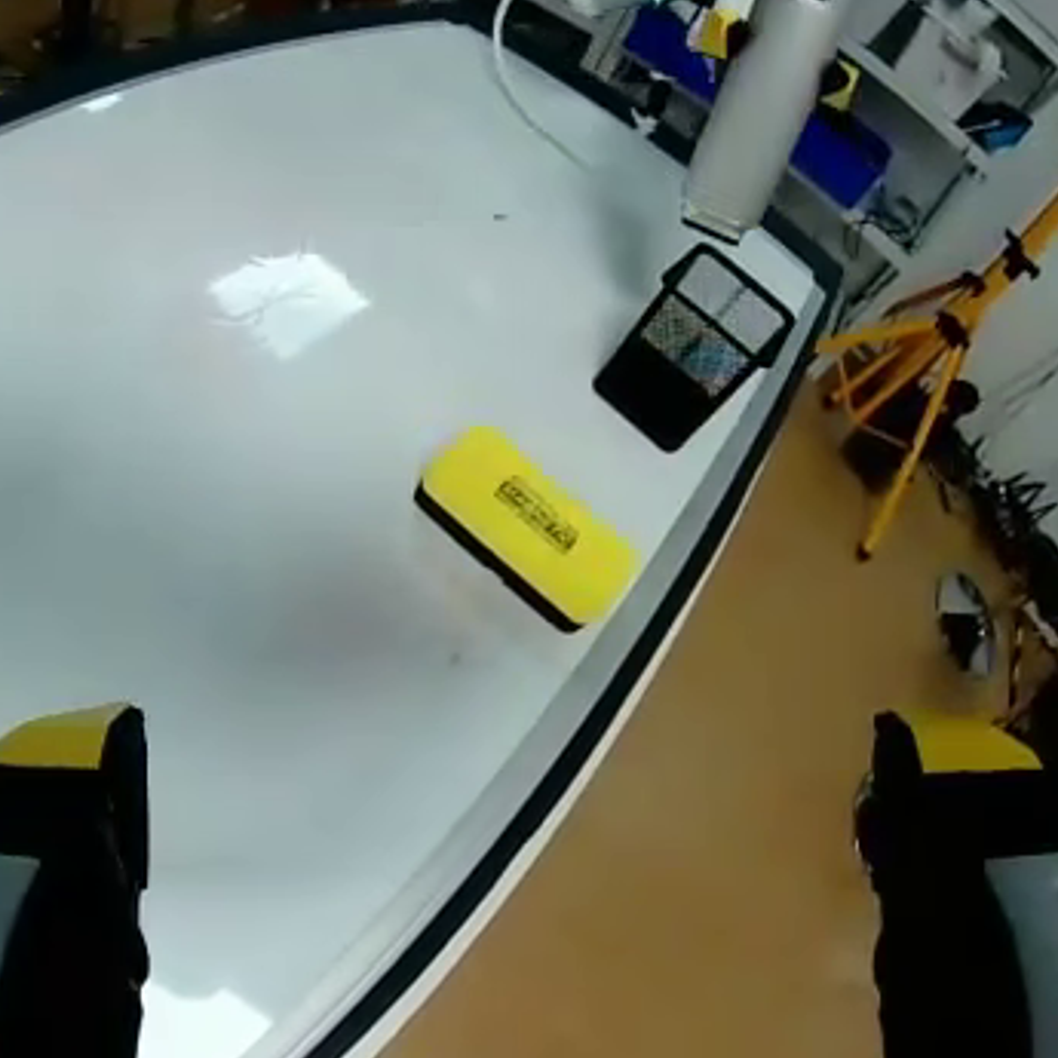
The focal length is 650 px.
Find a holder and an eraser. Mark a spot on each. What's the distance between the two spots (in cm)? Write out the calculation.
Holder: pixel (694, 345), depth ≈ 36.4 cm
Eraser: pixel (532, 525), depth ≈ 30.7 cm
Offset across the image ≈ 13.7 cm
Depth offset = 36.4 - 30.7 = 5.7 cm
Straight-line distance = √(offset across the image² + depth offset²) = √(13.7² + 5.7²) = 14.8 cm
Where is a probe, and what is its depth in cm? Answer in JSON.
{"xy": [765, 72], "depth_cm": 26.9}
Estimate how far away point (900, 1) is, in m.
1.206
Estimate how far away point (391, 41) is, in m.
0.626
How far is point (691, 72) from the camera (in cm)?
163.8
